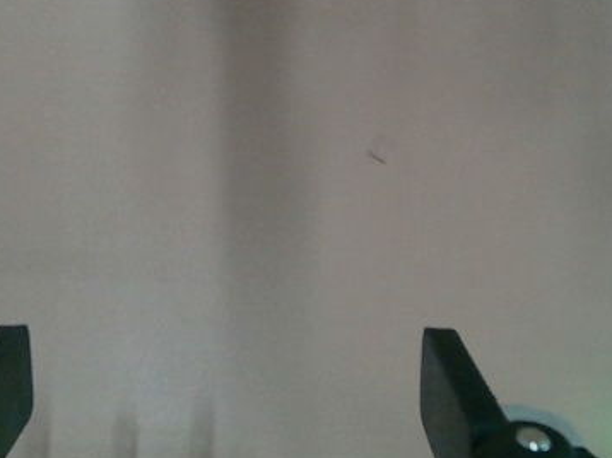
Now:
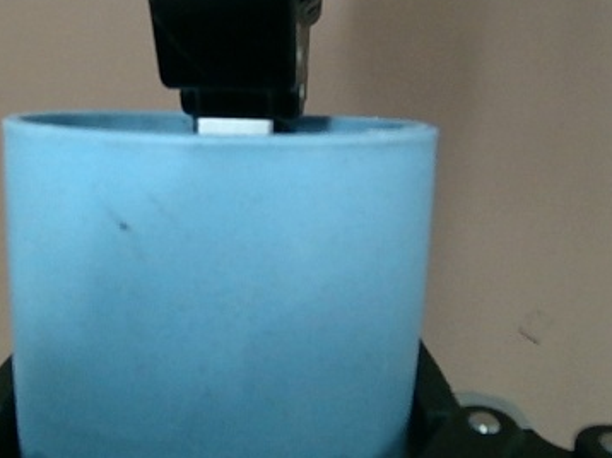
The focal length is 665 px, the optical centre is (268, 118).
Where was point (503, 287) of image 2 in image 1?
[354, 118]
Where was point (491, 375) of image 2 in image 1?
[349, 193]
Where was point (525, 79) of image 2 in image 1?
out of view
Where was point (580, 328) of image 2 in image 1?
[417, 147]
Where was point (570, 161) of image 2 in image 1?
[400, 9]
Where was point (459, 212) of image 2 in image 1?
[314, 57]
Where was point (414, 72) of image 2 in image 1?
out of view
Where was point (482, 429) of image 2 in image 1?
on the gripper
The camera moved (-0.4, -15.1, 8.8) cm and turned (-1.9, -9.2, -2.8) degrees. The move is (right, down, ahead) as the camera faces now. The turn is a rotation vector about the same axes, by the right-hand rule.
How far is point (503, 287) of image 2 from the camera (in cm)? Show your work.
Same point in image 1: (354, 118)
Lens distortion: small
Corrected for the turn = (354, 118) rotated by (1.9, 9.2, 2.8) degrees = (466, 103)
Shift in y = 103 − 287 = -184 px
Pixels from centre = 103 − 118 = -15 px
Depth = (focal length × move down − pixels from centre × move ahead) / shift = (665 × (-15.1) − (-15) × 8.8) / (-184) = (-10041.5 − (-132)) / (-184) = -9909.5 / (-184) = 53.9 cm
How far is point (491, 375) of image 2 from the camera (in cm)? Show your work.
Same point in image 1: (349, 193)
Lens distortion: small
Corrected for the turn = (349, 193) rotated by (1.9, 9.2, 2.8) degrees = (457, 179)
Shift in y = 179 − 375 = -196 px
Pixels from centre = 179 − 118 = 61 px
Depth = (focal length × move down − pixels from centre × move ahead) / shift = (665 × (-15.1) − 61 × 8.8) / (-196) = (-10041.5 − 536.8) / (-196) = -10578.3 / (-196) = 54.0 cm
